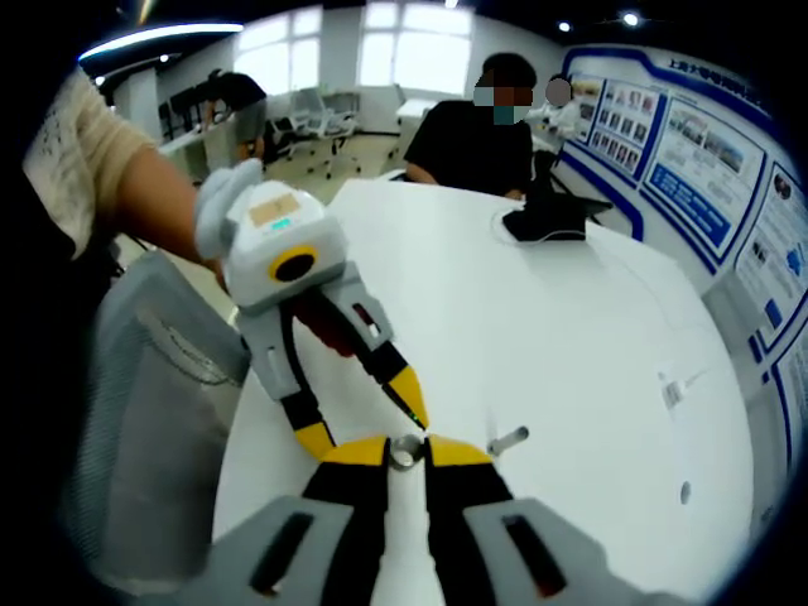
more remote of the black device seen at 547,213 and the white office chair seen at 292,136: the white office chair
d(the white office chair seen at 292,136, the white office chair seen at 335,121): 144.5 cm
